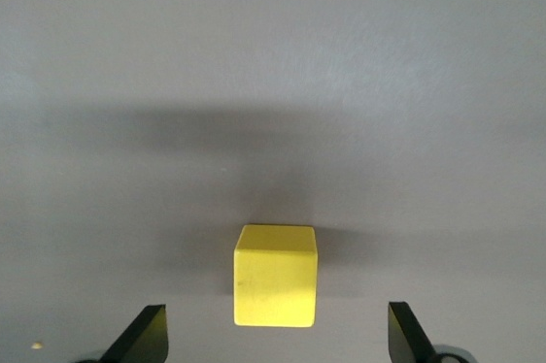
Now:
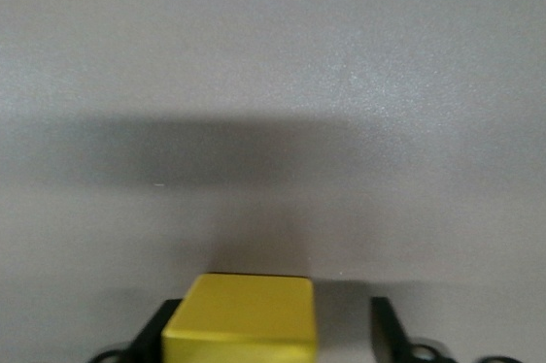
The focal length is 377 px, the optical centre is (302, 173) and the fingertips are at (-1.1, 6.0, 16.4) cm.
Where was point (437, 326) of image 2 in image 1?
[415, 263]
